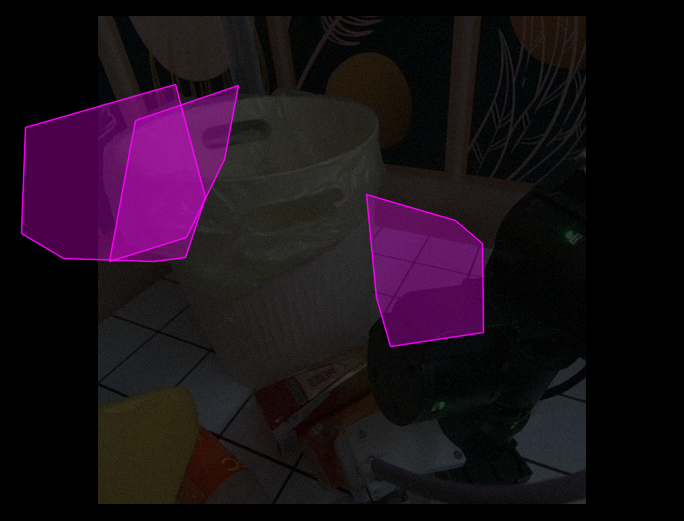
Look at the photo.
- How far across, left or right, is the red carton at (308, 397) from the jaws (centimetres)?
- Left 8.6 centimetres
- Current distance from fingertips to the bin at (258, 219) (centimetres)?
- 27.8 centimetres
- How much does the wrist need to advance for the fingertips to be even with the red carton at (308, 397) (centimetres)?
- 24.6 centimetres
